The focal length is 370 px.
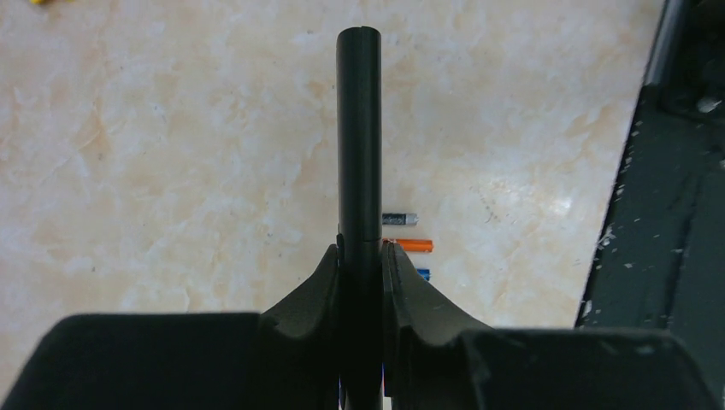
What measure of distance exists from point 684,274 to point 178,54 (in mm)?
483

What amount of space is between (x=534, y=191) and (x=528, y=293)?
0.283 feet

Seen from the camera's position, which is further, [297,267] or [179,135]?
[179,135]

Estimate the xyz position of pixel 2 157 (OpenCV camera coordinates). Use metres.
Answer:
(-0.334, -0.043, 0.333)

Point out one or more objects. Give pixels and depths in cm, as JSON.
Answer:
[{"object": "slim black remote", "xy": [359, 128], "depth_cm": 10.8}]

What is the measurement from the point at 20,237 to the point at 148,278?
123 mm

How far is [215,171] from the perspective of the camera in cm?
32.6

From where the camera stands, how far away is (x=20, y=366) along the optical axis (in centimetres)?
3.1

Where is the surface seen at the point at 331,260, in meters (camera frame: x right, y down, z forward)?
(-0.013, 0.019, 0.130)

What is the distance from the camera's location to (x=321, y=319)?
0.081 m

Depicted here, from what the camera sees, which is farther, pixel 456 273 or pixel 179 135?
pixel 179 135

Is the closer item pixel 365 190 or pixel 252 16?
pixel 365 190

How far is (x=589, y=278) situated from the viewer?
30.7cm

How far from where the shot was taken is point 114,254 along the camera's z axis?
31.7 centimetres

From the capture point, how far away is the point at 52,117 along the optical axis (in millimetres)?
338

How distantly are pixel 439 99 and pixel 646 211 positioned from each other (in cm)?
20.0

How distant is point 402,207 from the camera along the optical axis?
0.317m

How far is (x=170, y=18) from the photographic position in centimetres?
35.1
